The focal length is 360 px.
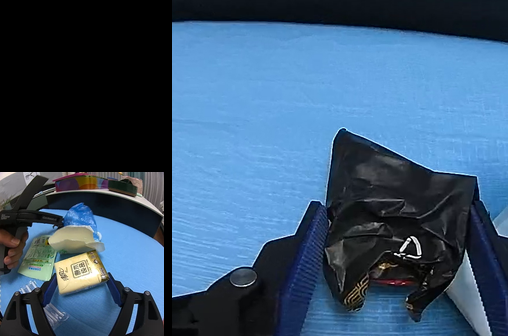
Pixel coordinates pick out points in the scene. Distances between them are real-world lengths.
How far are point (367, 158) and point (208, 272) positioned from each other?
80 millimetres

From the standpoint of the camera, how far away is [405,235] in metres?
0.114

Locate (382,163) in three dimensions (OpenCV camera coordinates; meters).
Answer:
(0.016, -0.001, 0.129)

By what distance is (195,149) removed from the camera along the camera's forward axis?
0.163 m

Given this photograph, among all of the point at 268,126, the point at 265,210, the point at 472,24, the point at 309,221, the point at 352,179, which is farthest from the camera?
the point at 472,24

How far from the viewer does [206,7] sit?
20.8cm

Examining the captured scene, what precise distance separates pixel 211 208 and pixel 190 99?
0.211ft

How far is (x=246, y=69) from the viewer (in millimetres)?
188

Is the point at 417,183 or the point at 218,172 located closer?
the point at 417,183

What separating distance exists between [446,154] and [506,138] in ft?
0.118

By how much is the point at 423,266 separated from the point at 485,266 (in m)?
0.026

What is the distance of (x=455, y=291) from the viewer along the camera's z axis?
0.125 m

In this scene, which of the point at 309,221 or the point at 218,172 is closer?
the point at 309,221

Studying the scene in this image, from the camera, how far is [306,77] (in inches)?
7.34

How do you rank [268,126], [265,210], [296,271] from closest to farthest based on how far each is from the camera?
[296,271], [265,210], [268,126]

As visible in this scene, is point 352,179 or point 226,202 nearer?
point 352,179

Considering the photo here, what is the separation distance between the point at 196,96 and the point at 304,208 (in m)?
0.086

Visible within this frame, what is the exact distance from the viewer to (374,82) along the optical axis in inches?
7.33

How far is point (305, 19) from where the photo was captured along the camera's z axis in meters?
0.213

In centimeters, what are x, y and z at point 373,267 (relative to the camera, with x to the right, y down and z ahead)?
(1.0, 3.3, 11.5)

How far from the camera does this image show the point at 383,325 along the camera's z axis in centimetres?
12.8

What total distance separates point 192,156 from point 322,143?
63 millimetres

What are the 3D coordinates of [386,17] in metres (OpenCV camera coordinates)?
(0.027, -0.093, 0.206)
